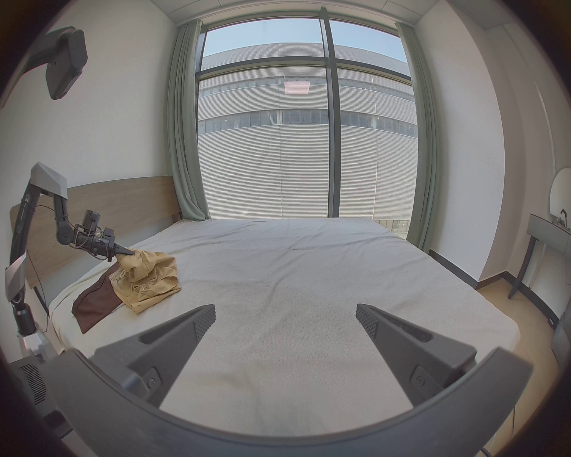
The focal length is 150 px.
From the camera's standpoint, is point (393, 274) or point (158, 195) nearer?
point (393, 274)

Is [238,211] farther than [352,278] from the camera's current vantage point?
Yes

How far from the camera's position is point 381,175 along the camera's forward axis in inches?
52.53

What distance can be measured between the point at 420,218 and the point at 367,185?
26.74 inches

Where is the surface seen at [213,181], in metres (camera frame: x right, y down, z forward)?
(-0.737, -0.483, 1.465)

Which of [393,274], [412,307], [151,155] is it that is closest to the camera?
[412,307]

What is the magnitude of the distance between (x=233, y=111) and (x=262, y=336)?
1.774m

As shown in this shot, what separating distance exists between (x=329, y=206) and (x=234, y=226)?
0.947 metres

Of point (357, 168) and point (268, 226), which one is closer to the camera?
point (268, 226)

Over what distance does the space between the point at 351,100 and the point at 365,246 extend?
1399 mm

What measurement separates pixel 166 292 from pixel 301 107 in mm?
1746

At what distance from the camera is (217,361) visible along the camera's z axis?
10.29 inches

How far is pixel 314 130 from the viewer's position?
52.98 inches

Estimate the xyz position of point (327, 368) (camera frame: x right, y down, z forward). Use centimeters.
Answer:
(9.0, 29.4, 24.7)

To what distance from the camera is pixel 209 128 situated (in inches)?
51.38

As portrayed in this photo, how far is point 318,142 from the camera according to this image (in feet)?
4.541

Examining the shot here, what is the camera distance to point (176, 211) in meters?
1.397

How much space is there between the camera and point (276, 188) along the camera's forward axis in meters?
1.514

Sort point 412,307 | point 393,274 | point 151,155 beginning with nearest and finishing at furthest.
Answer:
1. point 412,307
2. point 393,274
3. point 151,155

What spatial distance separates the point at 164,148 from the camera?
122.9cm

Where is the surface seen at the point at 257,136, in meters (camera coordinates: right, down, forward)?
(-0.262, -0.904, 1.355)

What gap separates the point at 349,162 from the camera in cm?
132.1

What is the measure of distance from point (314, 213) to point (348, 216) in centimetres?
34.8
